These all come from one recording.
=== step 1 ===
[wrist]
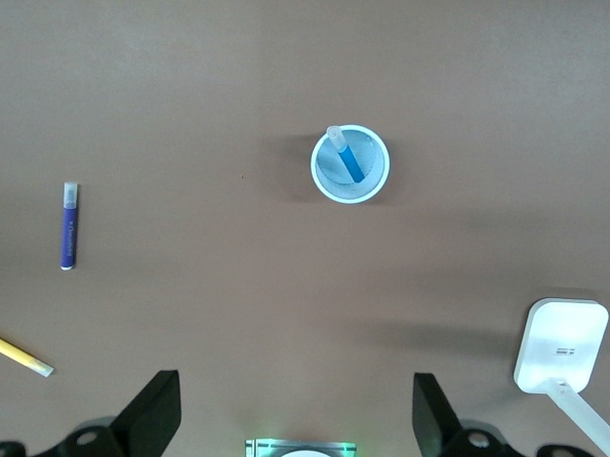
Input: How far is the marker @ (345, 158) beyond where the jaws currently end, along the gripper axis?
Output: 327 mm
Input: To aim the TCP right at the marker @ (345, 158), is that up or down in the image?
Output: Up
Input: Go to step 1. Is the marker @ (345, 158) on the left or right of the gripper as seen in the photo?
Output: Right
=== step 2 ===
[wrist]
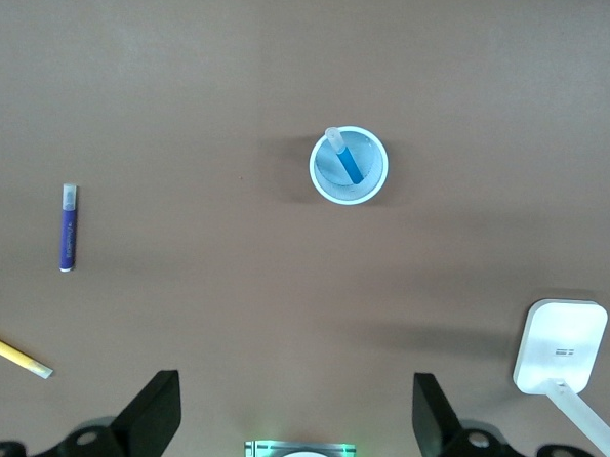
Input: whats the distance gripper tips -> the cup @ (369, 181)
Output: 379 mm
